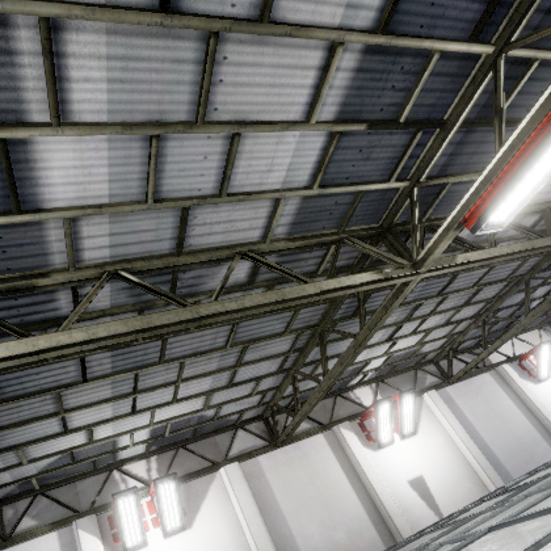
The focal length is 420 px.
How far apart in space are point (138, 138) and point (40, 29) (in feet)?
4.10

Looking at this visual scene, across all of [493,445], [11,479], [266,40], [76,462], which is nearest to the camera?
[266,40]

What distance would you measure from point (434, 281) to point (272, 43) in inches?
314

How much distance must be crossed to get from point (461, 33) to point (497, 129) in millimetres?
1232

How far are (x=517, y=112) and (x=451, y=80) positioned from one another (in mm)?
1862

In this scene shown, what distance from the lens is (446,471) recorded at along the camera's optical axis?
1346 cm

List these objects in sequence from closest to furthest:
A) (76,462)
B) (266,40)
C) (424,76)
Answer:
1. (266,40)
2. (424,76)
3. (76,462)

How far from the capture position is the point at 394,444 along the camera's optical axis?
44.5 ft

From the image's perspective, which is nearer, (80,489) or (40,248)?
(40,248)

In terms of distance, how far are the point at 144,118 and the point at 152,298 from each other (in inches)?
112

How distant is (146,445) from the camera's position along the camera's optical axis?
1053 centimetres

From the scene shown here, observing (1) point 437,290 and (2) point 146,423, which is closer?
(2) point 146,423

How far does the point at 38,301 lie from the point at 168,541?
7668mm

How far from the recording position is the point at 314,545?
10591 millimetres

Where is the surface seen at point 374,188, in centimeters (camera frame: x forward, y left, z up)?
(683, -145, 126)

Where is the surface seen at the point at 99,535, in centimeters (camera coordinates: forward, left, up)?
(898, 424, -628)

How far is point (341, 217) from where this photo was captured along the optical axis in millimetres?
7108

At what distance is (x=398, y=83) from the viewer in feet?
18.5

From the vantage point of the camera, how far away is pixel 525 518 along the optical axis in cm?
488

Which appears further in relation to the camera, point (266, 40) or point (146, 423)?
point (146, 423)

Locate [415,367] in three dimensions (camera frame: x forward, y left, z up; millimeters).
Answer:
(16178, -5166, -3585)

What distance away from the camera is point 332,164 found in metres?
6.11

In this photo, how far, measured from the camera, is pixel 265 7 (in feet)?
13.4
